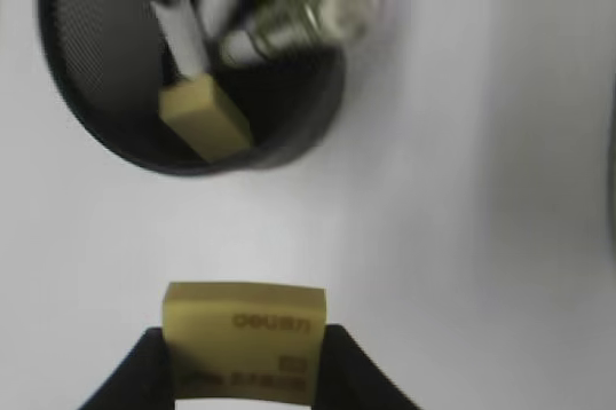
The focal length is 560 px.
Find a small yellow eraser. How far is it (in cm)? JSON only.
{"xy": [243, 340], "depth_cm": 10.6}
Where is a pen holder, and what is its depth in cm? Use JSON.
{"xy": [108, 57], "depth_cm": 18.5}
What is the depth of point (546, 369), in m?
0.236
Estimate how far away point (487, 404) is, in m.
0.243
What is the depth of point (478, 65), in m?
0.219
